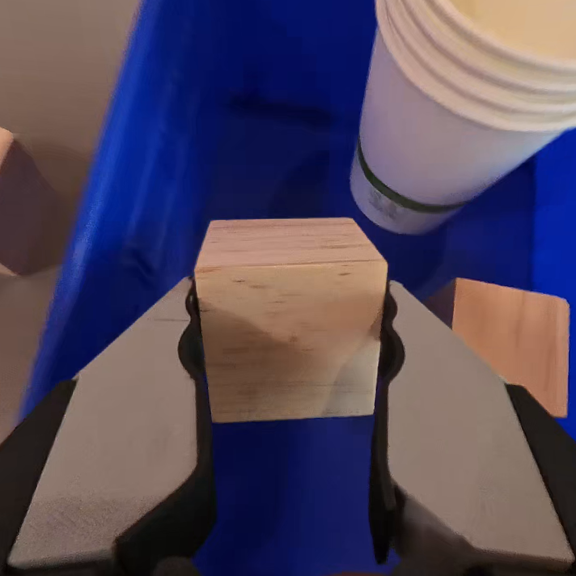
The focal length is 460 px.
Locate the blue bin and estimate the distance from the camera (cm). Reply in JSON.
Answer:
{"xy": [161, 146], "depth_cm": 17.9}

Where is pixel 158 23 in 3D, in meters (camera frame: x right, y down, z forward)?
(-0.044, -0.088, 0.164)

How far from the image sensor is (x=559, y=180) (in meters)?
0.248

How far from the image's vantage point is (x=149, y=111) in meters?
0.165

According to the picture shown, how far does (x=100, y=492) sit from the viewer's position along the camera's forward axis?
0.221 feet

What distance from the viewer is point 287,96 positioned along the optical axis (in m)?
0.267

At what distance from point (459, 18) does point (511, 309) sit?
11.2cm

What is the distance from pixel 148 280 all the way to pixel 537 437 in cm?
14.4

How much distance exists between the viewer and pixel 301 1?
0.217 meters

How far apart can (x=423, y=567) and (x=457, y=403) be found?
3.5 centimetres

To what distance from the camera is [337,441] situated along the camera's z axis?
0.217m

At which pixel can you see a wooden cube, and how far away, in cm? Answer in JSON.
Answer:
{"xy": [288, 329], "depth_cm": 12.7}

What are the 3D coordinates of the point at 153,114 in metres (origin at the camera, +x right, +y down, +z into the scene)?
(-0.048, -0.060, 0.168)

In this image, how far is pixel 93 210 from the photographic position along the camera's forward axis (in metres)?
0.136

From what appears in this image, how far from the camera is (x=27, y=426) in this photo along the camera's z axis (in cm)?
7.9
